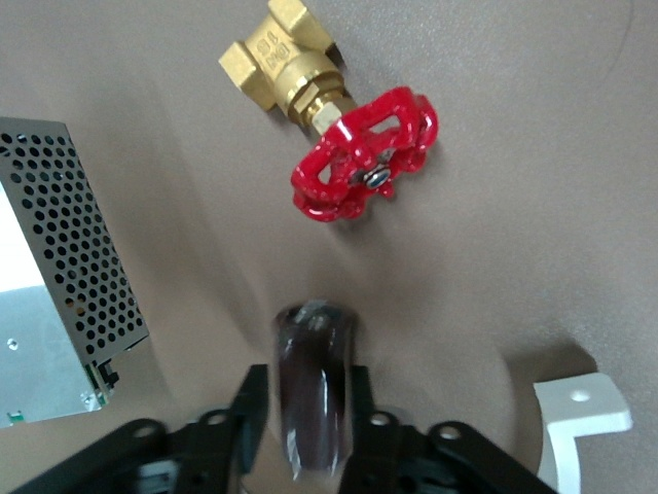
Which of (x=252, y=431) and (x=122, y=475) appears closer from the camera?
(x=122, y=475)

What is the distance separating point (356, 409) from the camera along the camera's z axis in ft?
0.415

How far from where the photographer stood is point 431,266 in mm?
155

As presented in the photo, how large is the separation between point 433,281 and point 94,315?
0.145 metres

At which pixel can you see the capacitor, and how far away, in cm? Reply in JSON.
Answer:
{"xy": [314, 391], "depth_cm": 14.7}

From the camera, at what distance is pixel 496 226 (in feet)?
0.480

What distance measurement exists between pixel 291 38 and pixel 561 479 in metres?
0.175

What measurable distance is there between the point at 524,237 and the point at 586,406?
6.1cm

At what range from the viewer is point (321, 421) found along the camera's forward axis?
148mm

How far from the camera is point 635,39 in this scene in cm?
12.4

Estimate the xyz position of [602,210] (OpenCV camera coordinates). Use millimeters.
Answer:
(94, -14, 137)

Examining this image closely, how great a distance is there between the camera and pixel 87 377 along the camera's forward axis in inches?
6.36

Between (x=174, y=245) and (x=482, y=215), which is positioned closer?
(x=482, y=215)

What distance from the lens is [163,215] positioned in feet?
0.586

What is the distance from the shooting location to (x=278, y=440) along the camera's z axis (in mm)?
193

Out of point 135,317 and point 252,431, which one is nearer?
point 252,431

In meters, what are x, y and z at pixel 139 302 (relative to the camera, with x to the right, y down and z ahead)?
(-0.094, 0.025, 0.194)

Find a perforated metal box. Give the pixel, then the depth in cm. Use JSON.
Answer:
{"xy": [62, 268], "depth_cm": 16.4}

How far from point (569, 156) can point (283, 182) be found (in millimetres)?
105

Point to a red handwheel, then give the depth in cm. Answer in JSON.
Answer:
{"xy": [365, 154], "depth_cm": 10.8}
